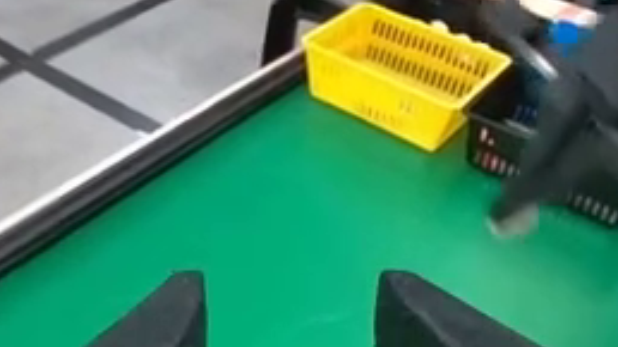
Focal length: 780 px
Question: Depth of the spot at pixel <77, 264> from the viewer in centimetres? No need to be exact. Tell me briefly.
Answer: Maybe 52 cm.

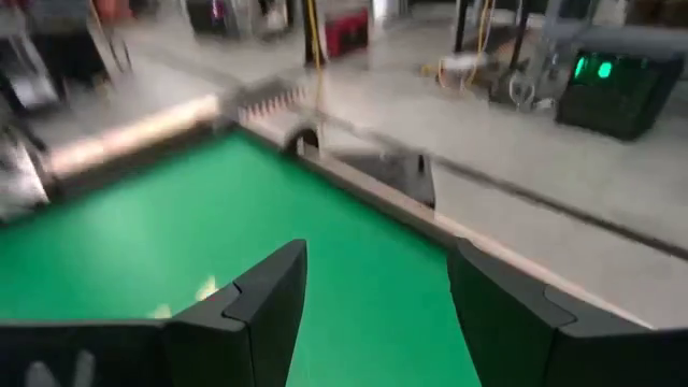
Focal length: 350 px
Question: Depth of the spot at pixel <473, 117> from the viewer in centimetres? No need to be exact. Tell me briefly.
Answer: Maybe 271 cm.

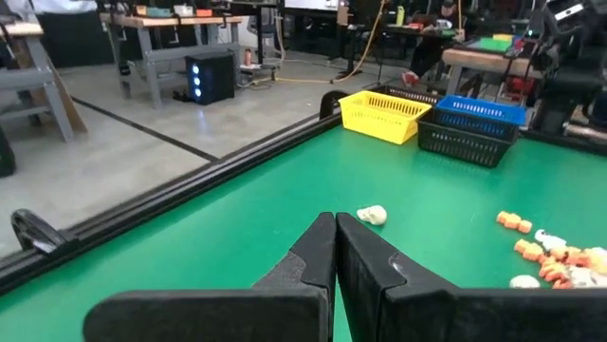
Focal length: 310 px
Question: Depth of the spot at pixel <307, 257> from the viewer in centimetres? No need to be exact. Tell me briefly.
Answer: Maybe 7 cm.

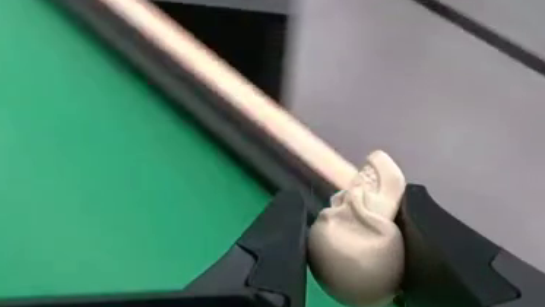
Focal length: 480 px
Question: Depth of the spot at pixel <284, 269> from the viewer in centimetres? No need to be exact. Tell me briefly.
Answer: Maybe 7 cm.

